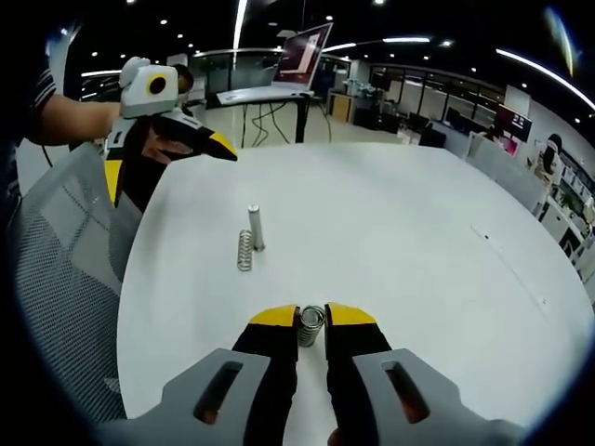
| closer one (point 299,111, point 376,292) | point 376,292 |
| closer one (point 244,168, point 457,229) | point 457,229 |
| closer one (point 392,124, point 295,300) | point 295,300 |
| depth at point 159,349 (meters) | 0.112 |
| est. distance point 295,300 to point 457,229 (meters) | 0.318 |
